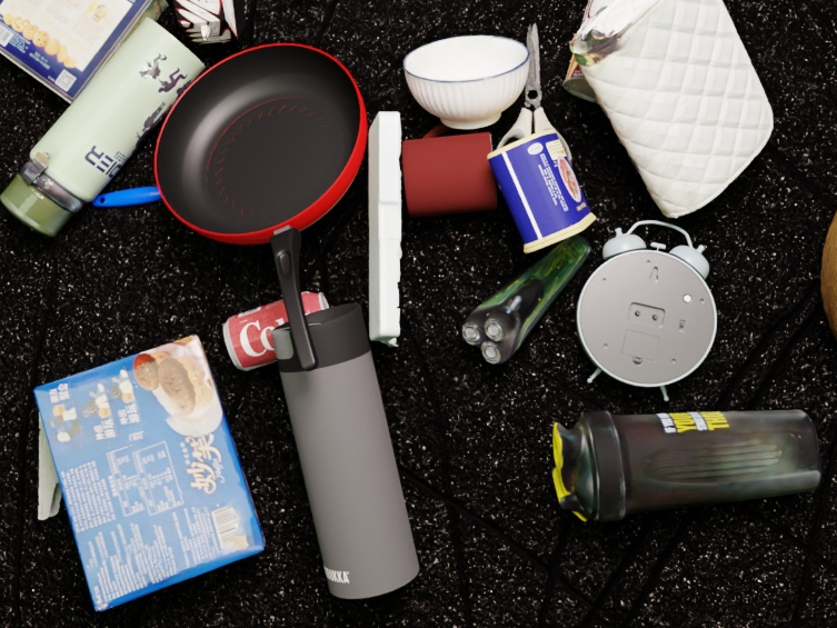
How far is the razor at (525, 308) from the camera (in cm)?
94.0
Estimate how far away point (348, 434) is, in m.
0.86
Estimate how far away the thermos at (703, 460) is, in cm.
89.2
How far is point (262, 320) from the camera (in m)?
0.94
